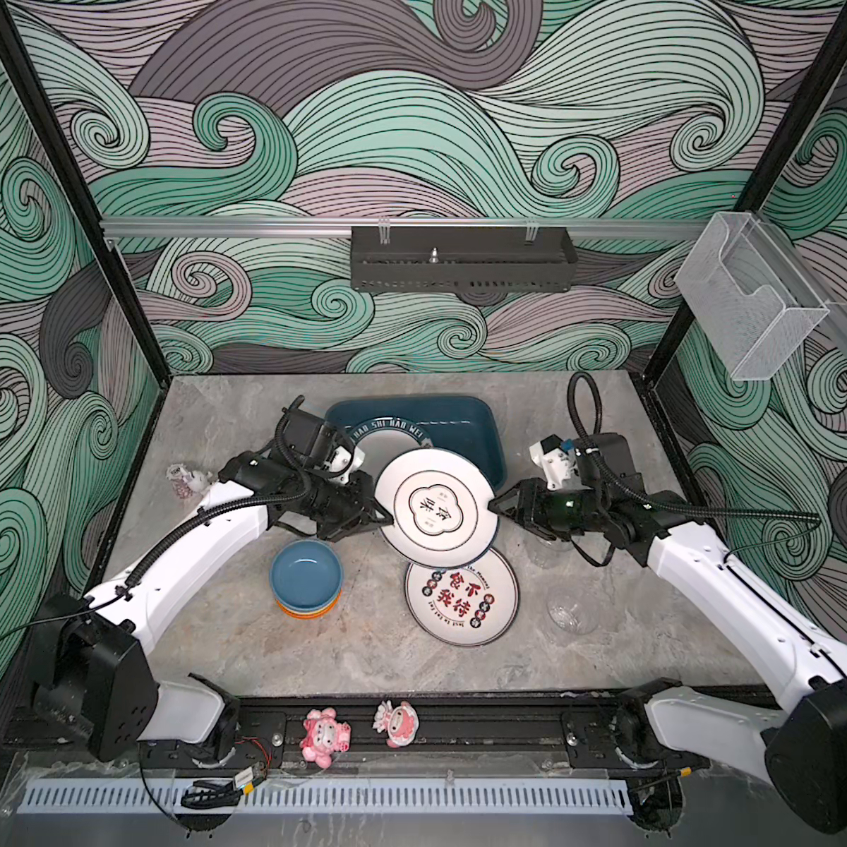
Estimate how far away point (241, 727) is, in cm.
75.3
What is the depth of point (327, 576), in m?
0.84
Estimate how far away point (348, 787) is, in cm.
71.2
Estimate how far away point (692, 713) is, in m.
0.57
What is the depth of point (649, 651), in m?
0.84
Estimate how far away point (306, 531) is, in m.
0.66
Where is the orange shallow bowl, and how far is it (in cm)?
(304, 615), 81.5 cm
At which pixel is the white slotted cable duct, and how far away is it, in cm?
(423, 797), 70.7 cm
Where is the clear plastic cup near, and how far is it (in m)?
(569, 613), 0.873 m
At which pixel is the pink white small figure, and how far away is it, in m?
(400, 723), 0.734 m
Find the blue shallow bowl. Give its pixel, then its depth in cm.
(305, 577), 83.2 cm
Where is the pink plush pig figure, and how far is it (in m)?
(324, 737), 0.720 m
